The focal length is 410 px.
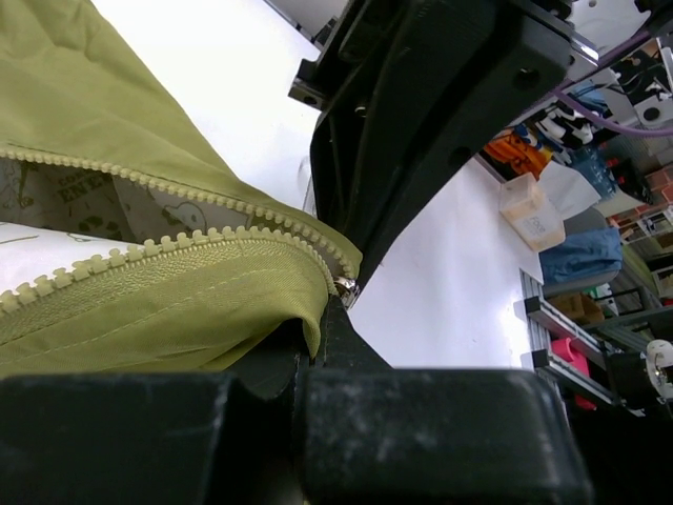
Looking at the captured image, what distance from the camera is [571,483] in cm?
2.9

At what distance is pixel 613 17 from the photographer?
0.375m

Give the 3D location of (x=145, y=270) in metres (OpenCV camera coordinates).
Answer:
(-0.052, 0.005, 0.110)

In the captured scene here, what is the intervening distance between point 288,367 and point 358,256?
89 millimetres

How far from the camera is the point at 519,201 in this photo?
0.835 metres

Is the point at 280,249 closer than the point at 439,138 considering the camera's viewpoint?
Yes

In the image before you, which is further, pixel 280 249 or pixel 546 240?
pixel 546 240

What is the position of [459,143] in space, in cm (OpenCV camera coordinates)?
(4.3, -4.0, 15.0)

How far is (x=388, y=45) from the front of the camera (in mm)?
141

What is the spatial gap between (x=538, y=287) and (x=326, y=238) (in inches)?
32.34

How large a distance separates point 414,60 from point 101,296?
0.113 metres

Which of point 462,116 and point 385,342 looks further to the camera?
point 385,342

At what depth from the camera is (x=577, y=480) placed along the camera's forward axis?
30 mm

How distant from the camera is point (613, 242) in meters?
1.415

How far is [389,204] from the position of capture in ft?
0.544

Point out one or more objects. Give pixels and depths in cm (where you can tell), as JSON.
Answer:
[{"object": "jacket", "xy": [159, 305], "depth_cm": 10.9}, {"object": "small metal slider", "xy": [347, 291]}]

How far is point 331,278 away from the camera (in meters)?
0.149

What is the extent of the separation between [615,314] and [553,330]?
113.96 inches
